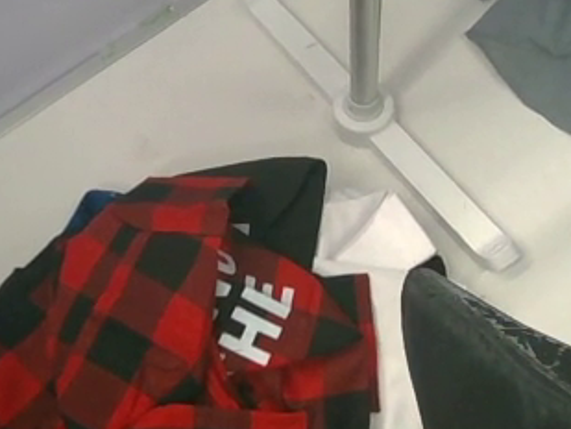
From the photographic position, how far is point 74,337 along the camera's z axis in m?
0.504

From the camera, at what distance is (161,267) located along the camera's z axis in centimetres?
49.8

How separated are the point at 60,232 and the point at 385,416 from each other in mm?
355

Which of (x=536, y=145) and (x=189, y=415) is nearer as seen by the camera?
(x=189, y=415)

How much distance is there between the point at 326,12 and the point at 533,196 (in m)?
0.279

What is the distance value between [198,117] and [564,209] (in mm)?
347

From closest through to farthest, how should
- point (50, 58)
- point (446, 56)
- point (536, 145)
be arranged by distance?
point (536, 145)
point (446, 56)
point (50, 58)

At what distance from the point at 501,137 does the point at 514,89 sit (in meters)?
0.052

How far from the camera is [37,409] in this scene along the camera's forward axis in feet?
1.672

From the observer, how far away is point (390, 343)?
0.539 m

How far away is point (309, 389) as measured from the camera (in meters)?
0.510

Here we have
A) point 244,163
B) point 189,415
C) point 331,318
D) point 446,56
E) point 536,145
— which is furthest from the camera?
point 446,56

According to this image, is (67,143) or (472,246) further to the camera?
(67,143)

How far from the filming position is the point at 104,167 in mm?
711

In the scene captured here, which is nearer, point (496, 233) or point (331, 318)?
point (331, 318)

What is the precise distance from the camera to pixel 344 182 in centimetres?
66.7

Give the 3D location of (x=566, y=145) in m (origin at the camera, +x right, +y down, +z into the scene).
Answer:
(0.246, -0.062, 0.650)

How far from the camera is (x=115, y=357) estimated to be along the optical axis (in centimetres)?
49.4

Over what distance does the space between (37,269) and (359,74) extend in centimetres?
31.0

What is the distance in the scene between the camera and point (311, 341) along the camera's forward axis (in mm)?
514

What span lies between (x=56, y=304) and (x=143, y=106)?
281mm

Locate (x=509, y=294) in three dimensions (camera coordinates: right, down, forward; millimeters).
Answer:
(181, 65, 609)

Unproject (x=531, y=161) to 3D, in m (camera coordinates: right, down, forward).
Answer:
(0.215, -0.047, 0.648)
